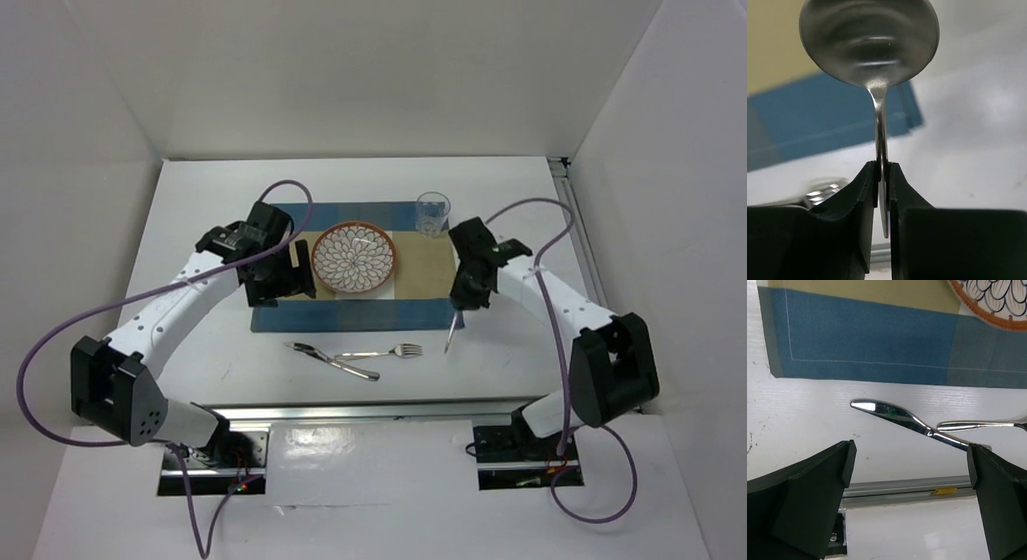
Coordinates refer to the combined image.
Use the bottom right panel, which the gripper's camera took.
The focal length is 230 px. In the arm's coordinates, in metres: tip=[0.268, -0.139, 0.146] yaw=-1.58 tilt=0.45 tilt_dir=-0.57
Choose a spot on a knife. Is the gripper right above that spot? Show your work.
Knife: pixel (902, 418)
Going straight down, the gripper lands at: (885, 381)
Offset right in the image: about 0.018 m
Offset up in the image: about -0.052 m
Image right, in the arm's axes = (cos(yaw), sin(yaw)) = (cos(-1.58), sin(-1.58)) = (-0.009, -1.000)
Image up, in the arm's axes = (-sin(yaw), cos(yaw)) = (1.000, -0.009)
Move = offset right * image right + offset up * image up = 0.018 * (-0.009, -1.000) + (-0.052) * (1.000, -0.009) = (-0.052, -0.018) m
New position = tip + move = (0.268, -0.139) + (-0.052, -0.018) = (0.216, -0.157) m
Length of the move = sqrt((-0.052)^2 + (-0.018)^2) = 0.055 m
Lined up (within 0.02 m)? 0.055 >= 0.02, so no
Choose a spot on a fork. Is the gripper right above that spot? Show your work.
Fork: pixel (995, 424)
Going straight down, the gripper lands at: (885, 381)
Offset right in the image: about 0.156 m
Offset up in the image: about -0.078 m
Image right, in the arm's axes = (cos(yaw), sin(yaw)) = (cos(-1.58), sin(-1.58)) = (-0.009, -1.000)
Image up, in the arm's axes = (-sin(yaw), cos(yaw)) = (1.000, -0.009)
Move = offset right * image right + offset up * image up = 0.156 * (-0.009, -1.000) + (-0.078) * (1.000, -0.009) = (-0.079, -0.155) m
New position = tip + move = (0.268, -0.139) + (-0.079, -0.155) = (0.189, -0.294) m
Length of the move = sqrt((-0.079)^2 + (-0.155)^2) = 0.174 m
Lined up (within 0.02 m)? 0.174 >= 0.02, so no
